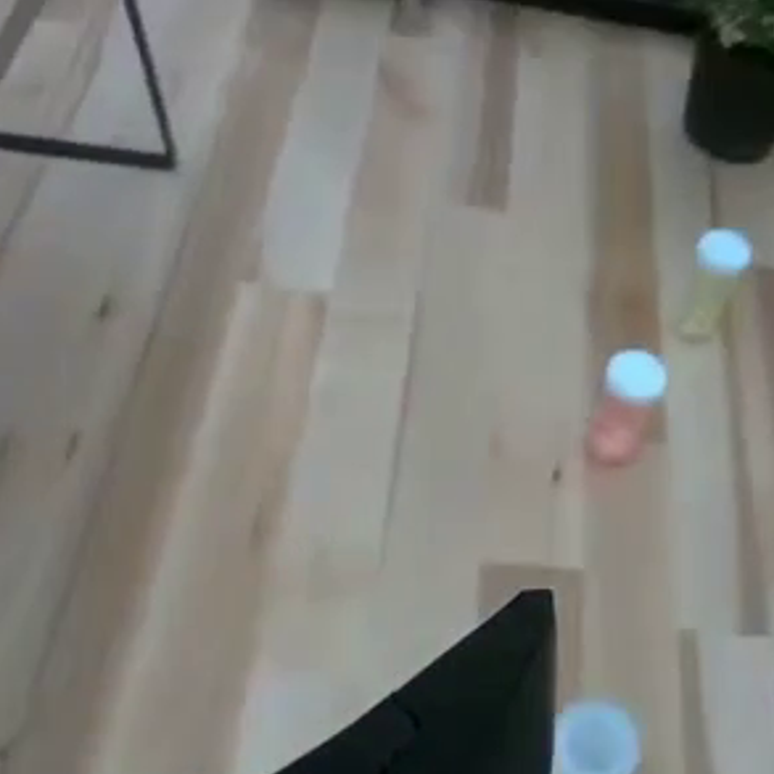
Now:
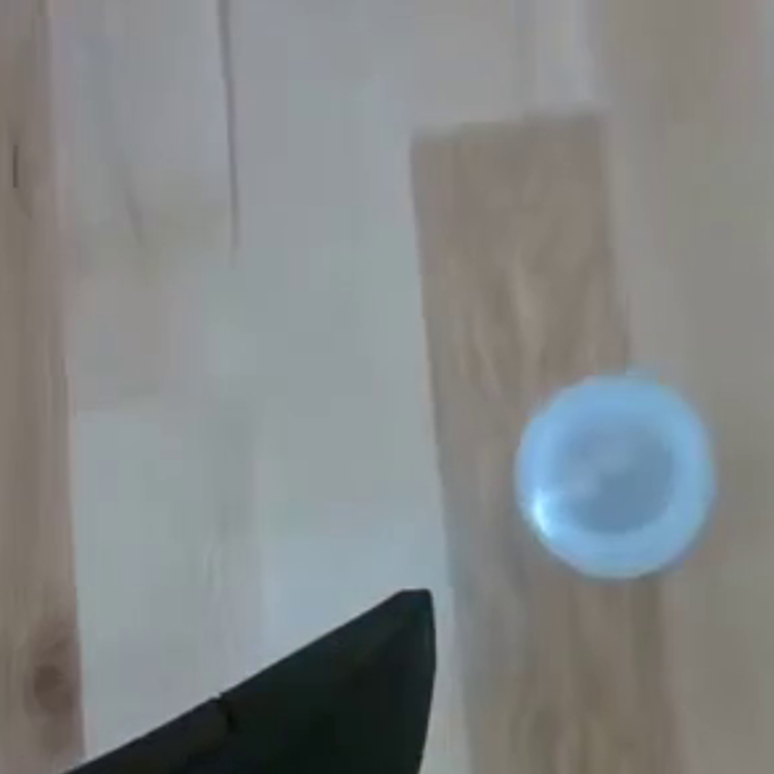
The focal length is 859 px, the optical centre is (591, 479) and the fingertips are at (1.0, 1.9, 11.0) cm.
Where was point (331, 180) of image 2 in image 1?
[433, 575]
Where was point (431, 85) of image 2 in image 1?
[496, 538]
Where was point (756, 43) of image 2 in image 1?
[664, 553]
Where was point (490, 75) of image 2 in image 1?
[529, 539]
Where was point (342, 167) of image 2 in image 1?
[440, 569]
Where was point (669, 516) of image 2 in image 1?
[615, 770]
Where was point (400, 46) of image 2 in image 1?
[483, 514]
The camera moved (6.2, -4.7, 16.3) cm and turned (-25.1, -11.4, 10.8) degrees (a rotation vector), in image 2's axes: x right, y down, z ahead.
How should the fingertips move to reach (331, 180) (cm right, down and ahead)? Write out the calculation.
Match in image 1: (433, 575)
Lens distortion: small
Without the rotation = (433, 575) rotated by (25.1, 11.4, -10.8) degrees = (589, 203)
Disparity in x = 589 − 331 = 258 px
Pixels from centre = 589 − 591 = -2 px
Depth = (focal length × move right − pixels from centre × move ahead) / disparity = (859 × 6.2 − (-2) × 16.3) / 258 = (5325.8 − (-32.6)) / 258 = 5358.4 / 258 = 20.8 cm
Right of the camera = (x − centre x) × depth / focal length = (331 − 591) × 20.8 / 859 = -6.3 cm
Down from the camera = (y − centre y) × depth / focal length = (180 − 479) × 20.8 / 859 = -7.2 cm
Offset = (right, down, depth) − fingertips = (-6.3, -7.2, 20.8) − (1.0, 1.9, 11.0) = (-7.3, -9.1, 9.8) cm
Would closing now pinch that exact spot? no
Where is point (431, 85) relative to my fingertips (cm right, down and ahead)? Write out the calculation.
Match in image 1: (496, 538)
Lens distortion: small
Without the rotation = (496, 538) rotated by (25.1, 11.4, -10.8) degrees = (645, 149)
Disparity in x = 645 − 431 = 214 px
Pixels from centre = 645 − 591 = 54 px
Depth = (focal length × move right − pixels from centre × move ahead) / disparity = (859 × 6.2 − 54 × 16.3) / 214 = (5325.8 − 880.2) / 214 = 4445.6 / 214 = 20.8 cm
Right of the camera = (x − centre x) × depth / focal length = (431 − 591) × 20.8 / 859 = -3.9 cm
Down from the camera = (y − centre y) × depth / focal length = (85 − 479) × 20.8 / 859 = -9.5 cm
Offset = (right, down, depth) − fingertips = (-3.9, -9.5, 20.8) − (1.0, 1.9, 11.0) = (-4.9, -11.4, 9.8) cm
Would closing now pinch that exact spot? no
